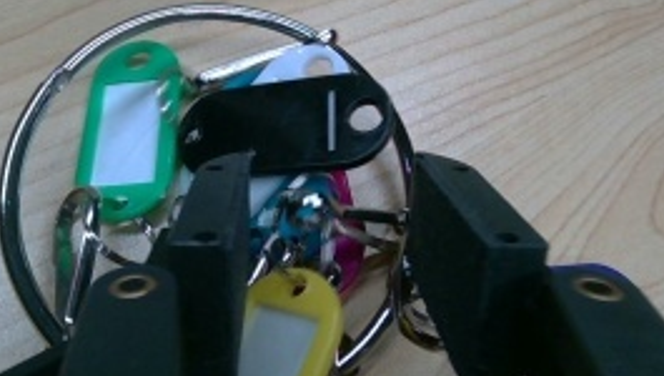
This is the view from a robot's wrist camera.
The camera is separated from the spot at pixel [462, 58] by 15.6 cm.
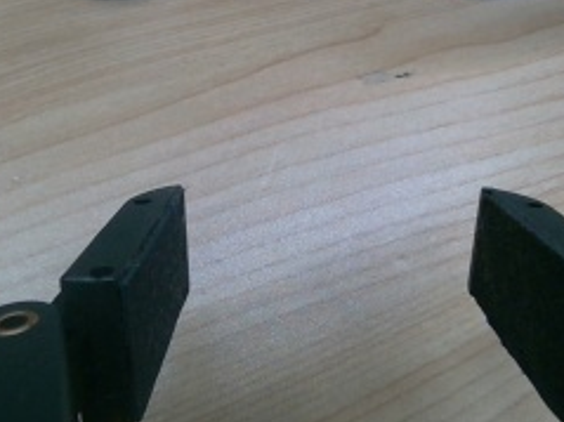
The camera is separated from the spot at pixel [220, 218] by 13.3 cm.
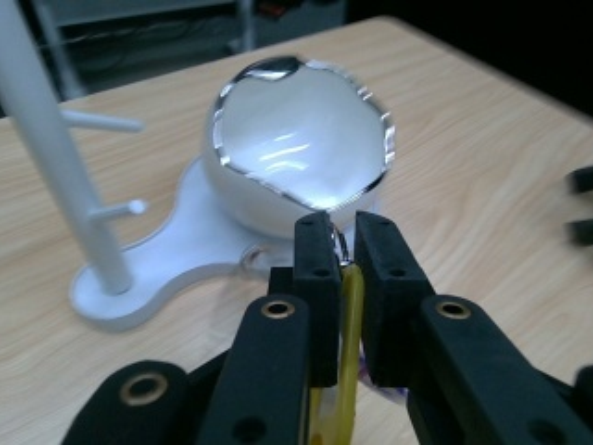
The camera is separated from the spot at pixel [425, 180] by 38.4 cm.
